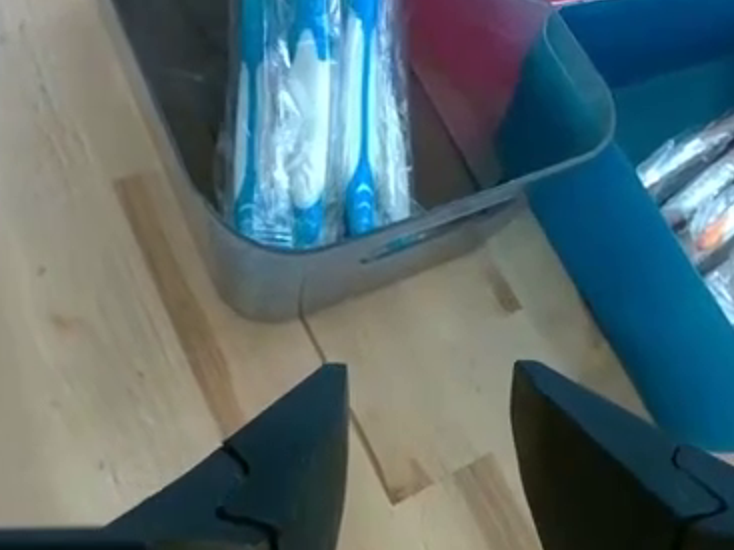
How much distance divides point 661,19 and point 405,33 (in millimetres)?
125

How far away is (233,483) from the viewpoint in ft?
0.219

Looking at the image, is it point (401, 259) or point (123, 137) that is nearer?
point (401, 259)

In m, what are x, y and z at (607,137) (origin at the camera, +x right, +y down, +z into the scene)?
(0.077, -0.044, 0.207)

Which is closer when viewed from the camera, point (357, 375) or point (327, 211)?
point (327, 211)

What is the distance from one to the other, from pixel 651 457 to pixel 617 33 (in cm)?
26.2

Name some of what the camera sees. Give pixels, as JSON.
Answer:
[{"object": "grey tray", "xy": [345, 275]}]

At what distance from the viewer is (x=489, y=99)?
0.283 m

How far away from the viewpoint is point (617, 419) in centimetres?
8.0

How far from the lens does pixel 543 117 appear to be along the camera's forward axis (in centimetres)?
25.0

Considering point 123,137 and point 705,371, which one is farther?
point 123,137

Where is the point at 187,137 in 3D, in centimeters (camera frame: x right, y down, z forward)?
(-7.3, -5.6, 26.7)

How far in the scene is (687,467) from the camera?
6.7 cm

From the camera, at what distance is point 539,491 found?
0.300 feet

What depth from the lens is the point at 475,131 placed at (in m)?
0.298

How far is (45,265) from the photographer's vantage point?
235 millimetres

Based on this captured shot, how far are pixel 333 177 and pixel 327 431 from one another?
149 mm

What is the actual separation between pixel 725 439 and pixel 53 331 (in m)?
0.241
